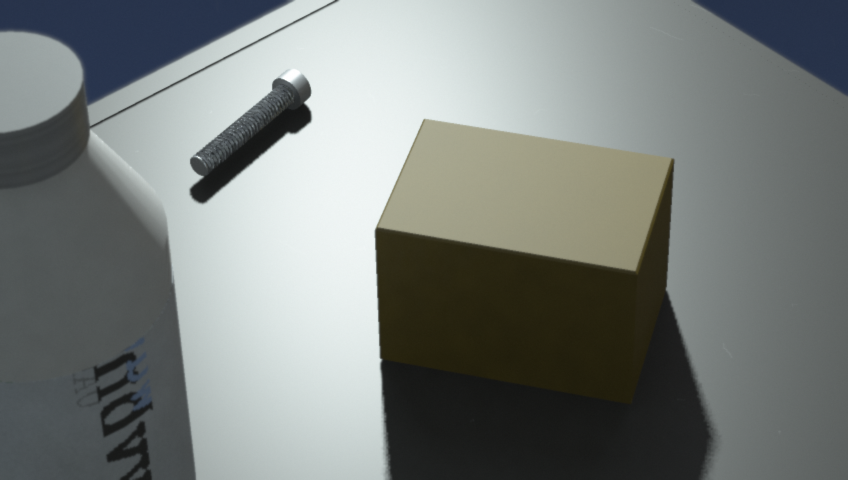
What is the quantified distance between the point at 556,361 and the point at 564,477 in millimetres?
28

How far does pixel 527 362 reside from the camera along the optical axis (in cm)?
57.1

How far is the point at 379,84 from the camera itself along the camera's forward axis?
0.661 m

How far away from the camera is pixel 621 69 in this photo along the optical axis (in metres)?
0.663

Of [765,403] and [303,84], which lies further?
[303,84]

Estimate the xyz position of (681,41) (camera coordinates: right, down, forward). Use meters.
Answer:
(0.068, -0.052, 0.672)

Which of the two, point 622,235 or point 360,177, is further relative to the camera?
point 360,177

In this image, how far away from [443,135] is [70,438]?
5.23 inches

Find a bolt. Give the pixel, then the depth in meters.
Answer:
(253, 120), 0.640 meters

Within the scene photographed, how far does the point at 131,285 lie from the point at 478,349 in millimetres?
119

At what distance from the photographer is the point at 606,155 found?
22.61 inches

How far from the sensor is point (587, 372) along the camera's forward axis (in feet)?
1.864

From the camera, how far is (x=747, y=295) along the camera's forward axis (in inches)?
23.54

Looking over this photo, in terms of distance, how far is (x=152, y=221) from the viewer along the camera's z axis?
0.485m

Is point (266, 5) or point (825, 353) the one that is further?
point (266, 5)

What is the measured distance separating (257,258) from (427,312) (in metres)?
0.059

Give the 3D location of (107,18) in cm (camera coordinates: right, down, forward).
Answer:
(-40.4, -28.3, 325.9)

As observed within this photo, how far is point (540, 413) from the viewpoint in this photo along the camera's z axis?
0.570 metres
